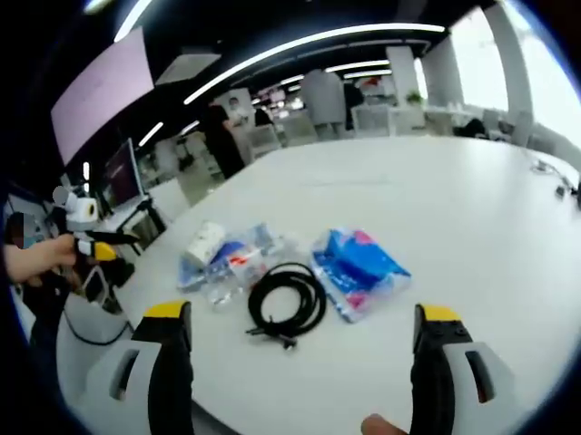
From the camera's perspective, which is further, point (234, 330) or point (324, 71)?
point (324, 71)

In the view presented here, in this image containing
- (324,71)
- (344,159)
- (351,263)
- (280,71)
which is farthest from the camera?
(280,71)

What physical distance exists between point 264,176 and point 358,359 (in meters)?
0.730

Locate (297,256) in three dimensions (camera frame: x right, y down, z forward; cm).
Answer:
(-0.4, 6.2, 32.6)

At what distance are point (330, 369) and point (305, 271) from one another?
16.0cm

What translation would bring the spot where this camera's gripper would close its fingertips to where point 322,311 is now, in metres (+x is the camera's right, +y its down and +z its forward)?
(0.017, 0.056, 0.090)

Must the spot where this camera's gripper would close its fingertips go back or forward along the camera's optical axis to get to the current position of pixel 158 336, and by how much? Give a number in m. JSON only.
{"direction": "back", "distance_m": 0.067}

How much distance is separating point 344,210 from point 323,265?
0.167m

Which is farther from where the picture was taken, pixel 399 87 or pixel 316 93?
pixel 399 87

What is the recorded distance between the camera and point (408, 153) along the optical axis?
0.615 m

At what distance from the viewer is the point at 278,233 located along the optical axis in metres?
0.399

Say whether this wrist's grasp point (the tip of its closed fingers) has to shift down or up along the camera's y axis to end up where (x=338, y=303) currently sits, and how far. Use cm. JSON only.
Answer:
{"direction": "down", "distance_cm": 4.8}

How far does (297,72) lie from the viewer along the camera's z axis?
409.5 centimetres

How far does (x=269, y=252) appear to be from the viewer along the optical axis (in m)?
0.296

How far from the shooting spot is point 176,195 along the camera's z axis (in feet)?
5.904

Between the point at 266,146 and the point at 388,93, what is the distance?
4.020 metres

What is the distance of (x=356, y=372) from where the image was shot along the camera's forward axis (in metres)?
0.147

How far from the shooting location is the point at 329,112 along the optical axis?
1873 mm

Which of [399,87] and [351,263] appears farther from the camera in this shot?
[399,87]

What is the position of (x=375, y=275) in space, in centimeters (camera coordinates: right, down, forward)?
(8.7, 6.3, 20.3)

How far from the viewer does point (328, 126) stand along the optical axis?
2.060 meters

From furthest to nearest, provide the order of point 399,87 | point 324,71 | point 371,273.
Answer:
1. point 399,87
2. point 324,71
3. point 371,273

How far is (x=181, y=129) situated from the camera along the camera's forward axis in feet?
13.453

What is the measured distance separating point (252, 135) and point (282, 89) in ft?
4.025

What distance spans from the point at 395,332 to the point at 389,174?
1.480ft

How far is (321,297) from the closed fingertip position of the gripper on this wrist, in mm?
116

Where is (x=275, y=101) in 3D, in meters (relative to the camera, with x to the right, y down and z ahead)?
(-0.455, -2.225, 3.076)
